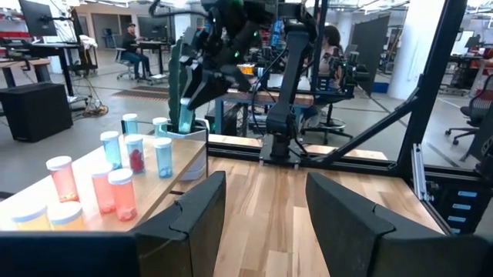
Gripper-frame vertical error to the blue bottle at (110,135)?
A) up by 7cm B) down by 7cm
B
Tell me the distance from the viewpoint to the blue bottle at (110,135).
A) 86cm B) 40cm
B
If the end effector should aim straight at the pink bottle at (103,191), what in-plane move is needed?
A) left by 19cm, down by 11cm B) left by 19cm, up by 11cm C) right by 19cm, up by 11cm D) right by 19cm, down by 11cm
A
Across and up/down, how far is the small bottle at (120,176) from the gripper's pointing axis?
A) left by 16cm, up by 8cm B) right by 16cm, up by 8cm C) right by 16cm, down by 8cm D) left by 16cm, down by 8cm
D
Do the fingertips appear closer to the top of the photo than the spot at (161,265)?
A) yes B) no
A
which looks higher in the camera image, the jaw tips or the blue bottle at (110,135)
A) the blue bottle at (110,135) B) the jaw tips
A
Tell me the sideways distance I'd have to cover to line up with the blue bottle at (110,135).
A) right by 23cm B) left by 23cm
B
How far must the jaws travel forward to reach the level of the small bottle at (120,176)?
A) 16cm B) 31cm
A
